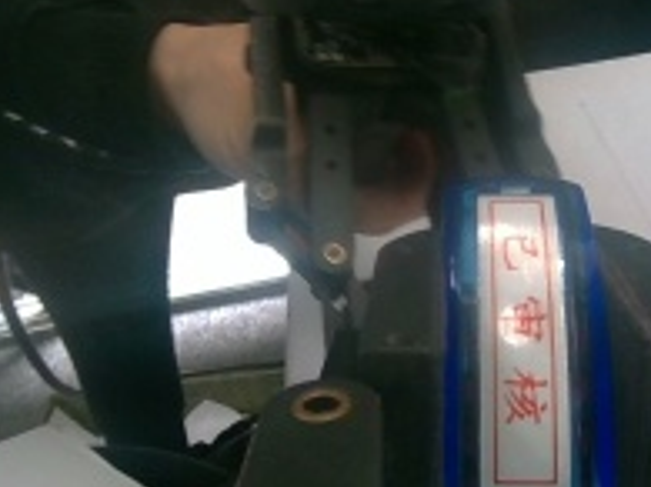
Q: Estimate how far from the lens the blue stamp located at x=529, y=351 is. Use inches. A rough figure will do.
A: 3
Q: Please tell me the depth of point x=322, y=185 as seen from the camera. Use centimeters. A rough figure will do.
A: 18
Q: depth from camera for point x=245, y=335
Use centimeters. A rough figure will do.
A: 130
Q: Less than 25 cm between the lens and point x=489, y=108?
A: yep
